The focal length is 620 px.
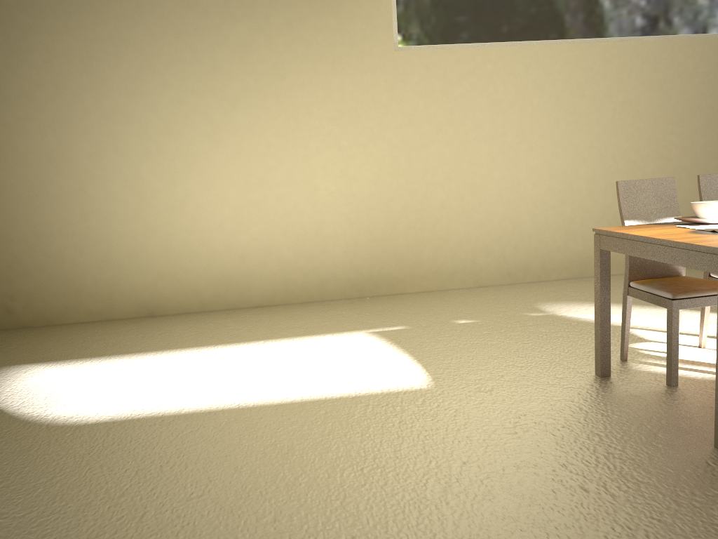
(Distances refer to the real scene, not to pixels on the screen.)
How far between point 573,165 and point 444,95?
4.65ft

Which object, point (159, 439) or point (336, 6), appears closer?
point (159, 439)

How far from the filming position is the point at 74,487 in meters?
2.46

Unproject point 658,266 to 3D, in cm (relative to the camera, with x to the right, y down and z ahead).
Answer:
(166, -2, 343)

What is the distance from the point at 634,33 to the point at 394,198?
2798 millimetres

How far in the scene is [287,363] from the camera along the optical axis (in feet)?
12.8

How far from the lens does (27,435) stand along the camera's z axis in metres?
3.02

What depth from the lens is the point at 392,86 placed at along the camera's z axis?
5.58m

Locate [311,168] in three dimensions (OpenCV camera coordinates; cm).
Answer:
(-43, -91, 559)

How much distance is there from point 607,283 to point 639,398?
60 centimetres

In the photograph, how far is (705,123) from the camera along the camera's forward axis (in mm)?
6022

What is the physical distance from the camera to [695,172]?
6.08m

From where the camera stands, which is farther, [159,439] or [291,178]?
[291,178]

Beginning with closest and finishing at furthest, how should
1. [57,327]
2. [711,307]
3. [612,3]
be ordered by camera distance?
[711,307] < [57,327] < [612,3]

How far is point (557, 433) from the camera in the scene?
2.66m

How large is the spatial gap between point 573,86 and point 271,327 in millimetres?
3562

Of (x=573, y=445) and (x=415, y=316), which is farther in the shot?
(x=415, y=316)

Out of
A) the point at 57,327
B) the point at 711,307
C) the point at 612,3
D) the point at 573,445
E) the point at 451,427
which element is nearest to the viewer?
the point at 573,445

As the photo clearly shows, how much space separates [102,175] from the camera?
17.6 feet

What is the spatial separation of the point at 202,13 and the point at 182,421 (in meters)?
3.69

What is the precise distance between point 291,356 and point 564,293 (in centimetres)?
265

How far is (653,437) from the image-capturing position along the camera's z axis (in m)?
2.56

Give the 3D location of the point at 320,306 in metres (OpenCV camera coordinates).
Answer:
(-0.34, 0.33, 5.57)
